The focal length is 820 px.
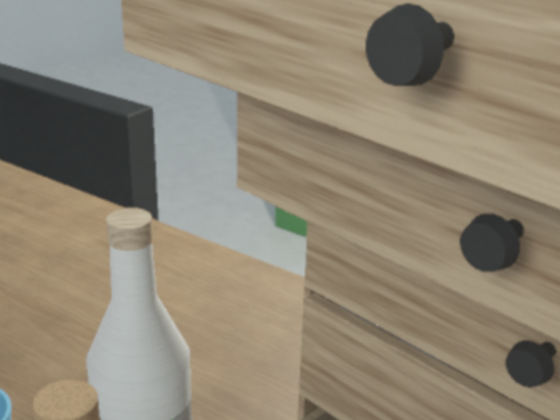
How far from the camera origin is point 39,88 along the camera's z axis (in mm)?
1822

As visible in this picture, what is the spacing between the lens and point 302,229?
2.72 m

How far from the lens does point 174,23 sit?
400mm

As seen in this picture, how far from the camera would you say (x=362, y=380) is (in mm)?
614

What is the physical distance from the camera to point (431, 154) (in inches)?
12.29

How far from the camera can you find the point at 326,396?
652 mm

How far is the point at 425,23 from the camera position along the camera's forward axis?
0.27 metres
